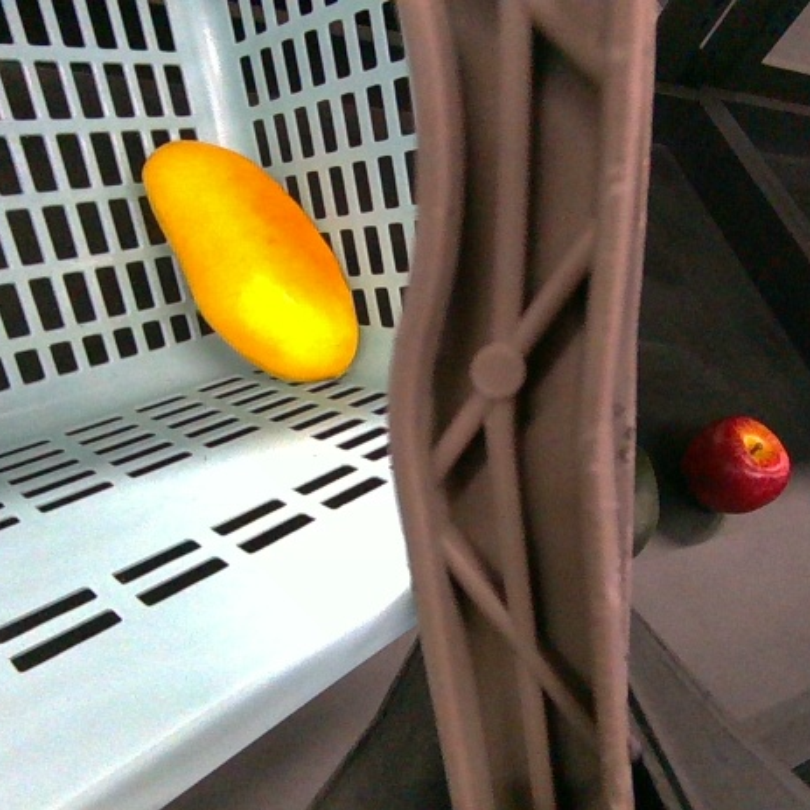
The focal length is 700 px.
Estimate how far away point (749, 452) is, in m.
0.552
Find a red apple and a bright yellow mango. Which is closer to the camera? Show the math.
Red apple: pixel (737, 462), depth ≈ 54.8 cm
Bright yellow mango: pixel (266, 280), depth ≈ 29.1 cm
Compare the depths: 29.1 < 54.8
Closer: bright yellow mango
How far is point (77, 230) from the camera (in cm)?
28.8
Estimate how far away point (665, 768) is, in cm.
6.3
